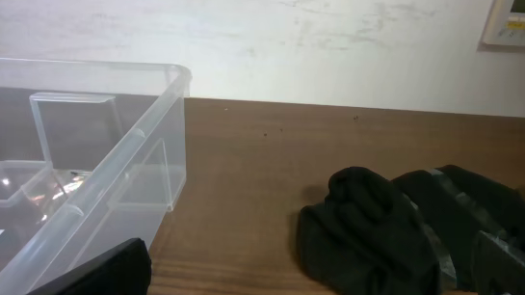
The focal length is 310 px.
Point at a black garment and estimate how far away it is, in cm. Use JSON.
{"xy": [363, 247], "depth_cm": 26.2}
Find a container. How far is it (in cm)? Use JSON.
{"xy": [98, 117], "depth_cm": 35.9}
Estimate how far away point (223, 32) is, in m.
0.566
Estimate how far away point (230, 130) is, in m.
0.516
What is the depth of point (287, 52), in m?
0.582
